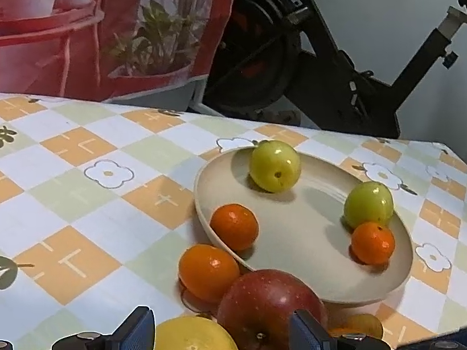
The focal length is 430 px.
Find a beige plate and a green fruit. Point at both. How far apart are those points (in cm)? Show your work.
Beige plate: at (302, 239), depth ≈ 35.7 cm
Green fruit: at (274, 169), depth ≈ 37.5 cm
Difference across the image ≈ 6.4 cm
Depth difference = 37.5 - 35.7 = 1.8 cm
Total distance = √(difference across the image² + depth difference²) = √(6.4² + 1.8²) = 6.6 cm
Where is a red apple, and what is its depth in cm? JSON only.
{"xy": [258, 305], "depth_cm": 22.5}
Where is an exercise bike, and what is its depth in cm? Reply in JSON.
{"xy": [261, 61], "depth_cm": 136.7}
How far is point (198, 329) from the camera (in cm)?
20.3
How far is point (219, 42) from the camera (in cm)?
131.8
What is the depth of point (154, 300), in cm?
27.6
